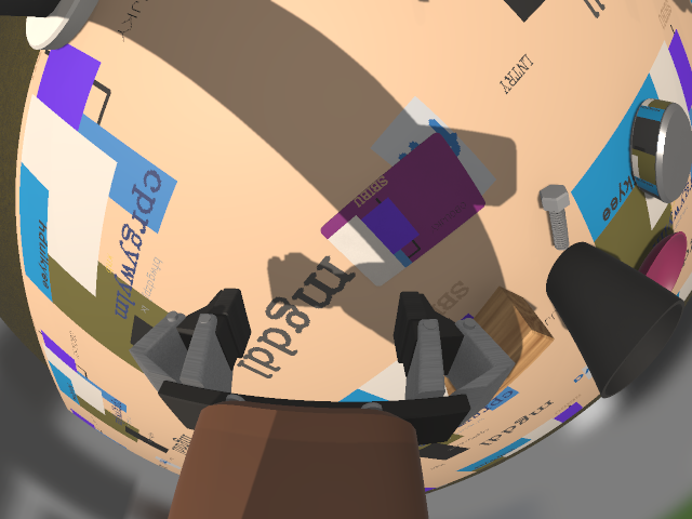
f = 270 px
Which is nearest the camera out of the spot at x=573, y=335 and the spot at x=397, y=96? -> spot at x=397, y=96
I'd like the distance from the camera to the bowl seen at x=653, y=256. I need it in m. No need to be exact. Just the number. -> 0.14
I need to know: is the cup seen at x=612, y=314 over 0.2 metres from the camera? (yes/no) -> No.
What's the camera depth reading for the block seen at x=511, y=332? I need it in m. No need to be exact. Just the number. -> 0.15
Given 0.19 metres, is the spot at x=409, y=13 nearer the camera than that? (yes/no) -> Yes.
